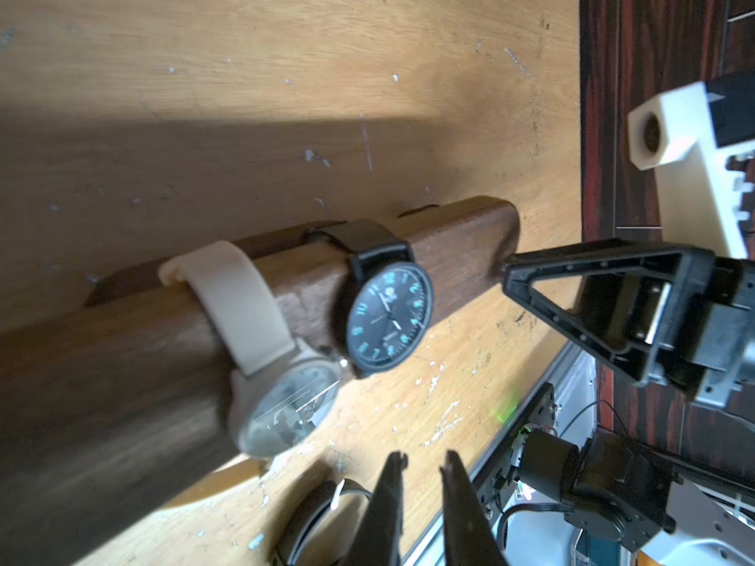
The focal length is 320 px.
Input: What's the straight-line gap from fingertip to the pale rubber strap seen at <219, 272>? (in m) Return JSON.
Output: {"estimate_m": 0.075}
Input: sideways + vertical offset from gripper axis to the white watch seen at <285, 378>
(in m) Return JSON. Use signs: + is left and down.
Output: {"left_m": 0.035, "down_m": -0.030}
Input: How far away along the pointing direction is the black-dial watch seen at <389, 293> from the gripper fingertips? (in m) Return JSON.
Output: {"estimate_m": 0.032}
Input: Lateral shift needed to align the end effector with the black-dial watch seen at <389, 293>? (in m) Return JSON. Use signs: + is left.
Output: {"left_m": 0.009}
